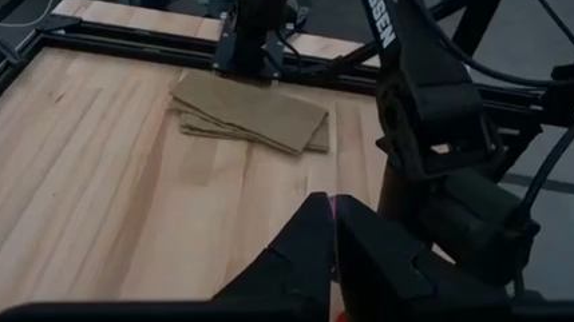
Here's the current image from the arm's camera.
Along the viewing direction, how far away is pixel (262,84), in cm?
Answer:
78.3 centimeters
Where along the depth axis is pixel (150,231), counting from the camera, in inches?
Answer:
21.2 inches
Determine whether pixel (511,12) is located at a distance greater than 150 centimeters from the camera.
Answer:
yep
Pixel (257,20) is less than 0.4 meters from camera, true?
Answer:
nope
